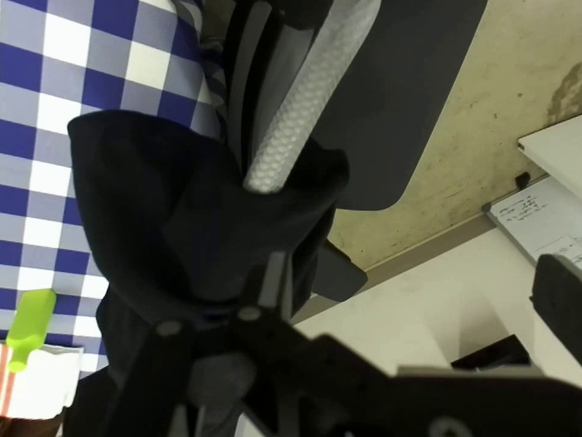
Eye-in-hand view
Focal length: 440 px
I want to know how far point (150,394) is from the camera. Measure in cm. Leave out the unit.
9.0
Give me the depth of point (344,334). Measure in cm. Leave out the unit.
157.5
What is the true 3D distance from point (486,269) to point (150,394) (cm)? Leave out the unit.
157.1
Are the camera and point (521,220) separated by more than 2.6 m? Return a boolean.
False
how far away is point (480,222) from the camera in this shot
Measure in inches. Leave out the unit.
64.4
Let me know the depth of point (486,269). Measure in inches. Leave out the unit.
58.6
